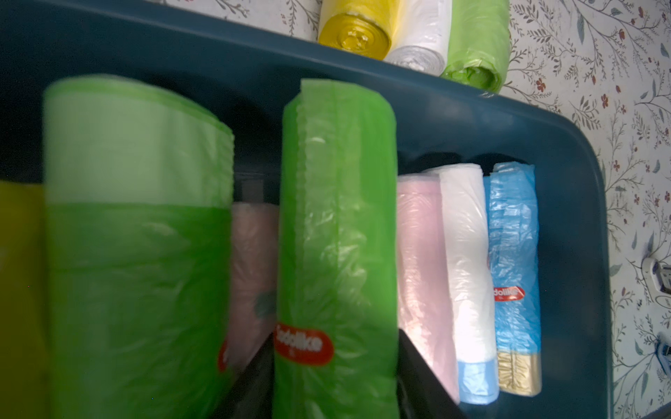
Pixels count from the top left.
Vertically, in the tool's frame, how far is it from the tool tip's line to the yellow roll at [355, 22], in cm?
up: 11.7
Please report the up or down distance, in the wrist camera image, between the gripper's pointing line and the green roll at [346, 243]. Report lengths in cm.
up: 5.1
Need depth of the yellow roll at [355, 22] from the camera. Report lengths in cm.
13.5
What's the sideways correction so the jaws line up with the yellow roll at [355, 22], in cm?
right: 1.2
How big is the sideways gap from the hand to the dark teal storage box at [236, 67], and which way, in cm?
left: 3.6
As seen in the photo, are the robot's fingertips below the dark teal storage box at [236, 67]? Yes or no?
yes
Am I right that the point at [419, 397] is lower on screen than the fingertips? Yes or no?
yes
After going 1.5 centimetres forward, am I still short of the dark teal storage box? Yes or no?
yes
